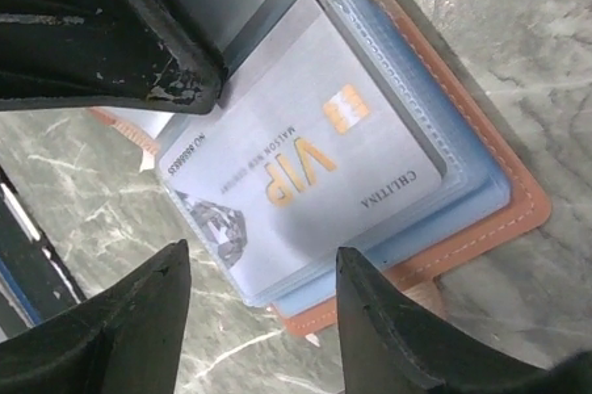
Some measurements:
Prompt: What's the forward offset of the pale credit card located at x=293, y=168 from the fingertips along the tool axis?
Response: Roughly 2.1 cm.

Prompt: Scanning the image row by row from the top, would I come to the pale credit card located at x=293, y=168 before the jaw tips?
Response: Yep.

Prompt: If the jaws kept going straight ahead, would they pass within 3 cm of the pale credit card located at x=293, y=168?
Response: yep

